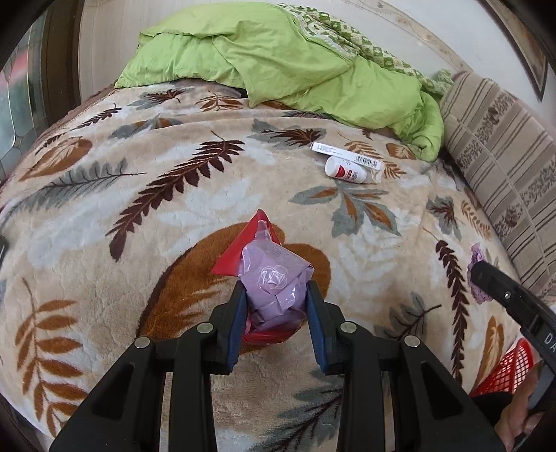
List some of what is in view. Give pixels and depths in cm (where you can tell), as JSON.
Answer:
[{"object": "leaf-patterned blanket", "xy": [139, 216], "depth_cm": 17.1}, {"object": "red mesh basket", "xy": [514, 369]}]

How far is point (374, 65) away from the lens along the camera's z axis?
1.689 ft

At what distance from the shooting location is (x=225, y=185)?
228 mm

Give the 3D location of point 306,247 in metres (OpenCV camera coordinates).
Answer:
(0.028, 0.015, 0.197)

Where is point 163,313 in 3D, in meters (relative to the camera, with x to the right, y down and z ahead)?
(-0.077, 0.056, 0.123)

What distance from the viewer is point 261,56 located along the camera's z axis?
15.10 inches

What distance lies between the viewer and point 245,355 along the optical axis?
4.72 inches

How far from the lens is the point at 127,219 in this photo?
164 millimetres

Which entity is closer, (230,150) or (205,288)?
(205,288)

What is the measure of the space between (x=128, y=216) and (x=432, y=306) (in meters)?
0.324

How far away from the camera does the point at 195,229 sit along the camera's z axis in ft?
0.585

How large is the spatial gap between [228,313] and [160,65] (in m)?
0.641

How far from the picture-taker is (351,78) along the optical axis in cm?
48.7

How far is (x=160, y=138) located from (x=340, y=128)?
41.6 cm

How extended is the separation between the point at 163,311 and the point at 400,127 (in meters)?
0.794

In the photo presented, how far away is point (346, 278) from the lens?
18.2cm

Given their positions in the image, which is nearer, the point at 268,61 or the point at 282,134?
the point at 282,134

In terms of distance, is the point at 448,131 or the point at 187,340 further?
the point at 448,131
